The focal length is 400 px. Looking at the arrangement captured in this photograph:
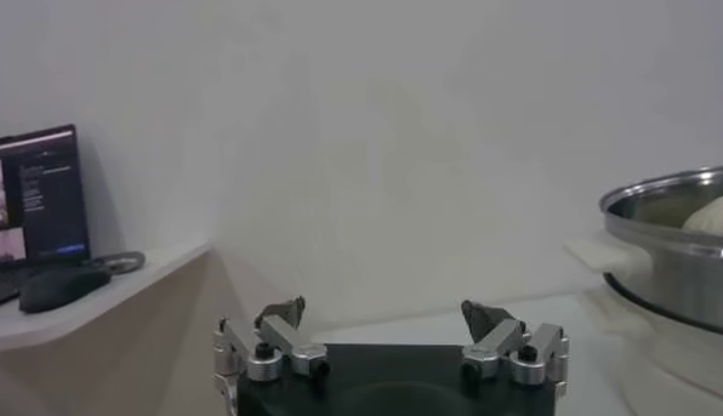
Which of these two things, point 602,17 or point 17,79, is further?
point 17,79

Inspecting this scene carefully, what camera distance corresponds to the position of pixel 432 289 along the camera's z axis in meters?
0.732

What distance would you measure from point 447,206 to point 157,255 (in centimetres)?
52.4

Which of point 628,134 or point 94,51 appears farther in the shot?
point 94,51

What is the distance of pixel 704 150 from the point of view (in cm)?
63.3

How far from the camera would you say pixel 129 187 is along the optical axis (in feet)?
2.555

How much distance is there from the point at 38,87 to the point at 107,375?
59.5cm

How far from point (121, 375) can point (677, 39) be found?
120.6 cm

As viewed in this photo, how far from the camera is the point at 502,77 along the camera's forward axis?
0.667 m

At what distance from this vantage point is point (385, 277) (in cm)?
74.0

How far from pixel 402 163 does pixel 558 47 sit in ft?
1.039

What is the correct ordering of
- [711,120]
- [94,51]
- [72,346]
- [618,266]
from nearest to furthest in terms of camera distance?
[618,266], [711,120], [94,51], [72,346]

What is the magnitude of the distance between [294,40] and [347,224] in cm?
33.6

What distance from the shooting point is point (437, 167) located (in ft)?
2.298

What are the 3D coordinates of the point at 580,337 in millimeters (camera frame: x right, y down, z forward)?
(307, 182, 550)

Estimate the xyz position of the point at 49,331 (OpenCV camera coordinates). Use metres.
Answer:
(-0.336, 0.133, 0.430)

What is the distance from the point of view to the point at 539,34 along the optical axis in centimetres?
65.2

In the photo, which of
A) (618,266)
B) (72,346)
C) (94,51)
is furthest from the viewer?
(72,346)

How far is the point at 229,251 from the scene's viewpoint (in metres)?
0.772

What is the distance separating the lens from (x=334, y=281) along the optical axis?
0.754 meters

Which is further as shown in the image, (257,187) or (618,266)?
(257,187)

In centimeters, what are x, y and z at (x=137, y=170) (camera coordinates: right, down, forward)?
(-42.9, -7.2, 77.1)

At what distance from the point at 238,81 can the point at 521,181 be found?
52.9 cm
